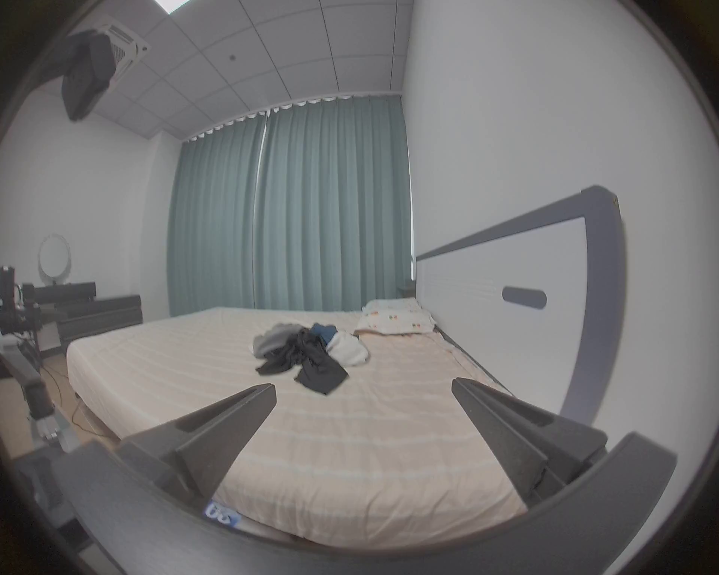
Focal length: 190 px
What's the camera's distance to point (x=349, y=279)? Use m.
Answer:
Looks like 1.96 m.
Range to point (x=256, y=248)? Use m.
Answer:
1.99 m, roughly.
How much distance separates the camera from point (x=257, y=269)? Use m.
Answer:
About 2.01 m.
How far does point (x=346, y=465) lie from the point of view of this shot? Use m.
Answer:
About 0.26 m from the camera.
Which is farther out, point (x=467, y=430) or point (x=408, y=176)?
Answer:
The farther one is point (x=408, y=176).
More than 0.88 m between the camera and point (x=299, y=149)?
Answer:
Yes
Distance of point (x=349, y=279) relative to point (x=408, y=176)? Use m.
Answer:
It's about 1.24 m.
